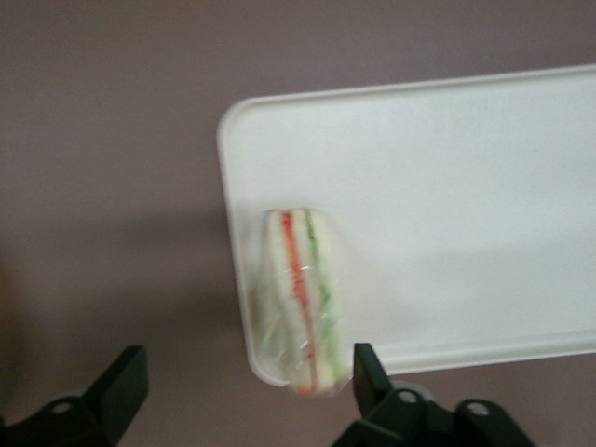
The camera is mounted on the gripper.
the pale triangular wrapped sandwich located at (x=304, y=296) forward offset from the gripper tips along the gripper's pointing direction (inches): 4.2
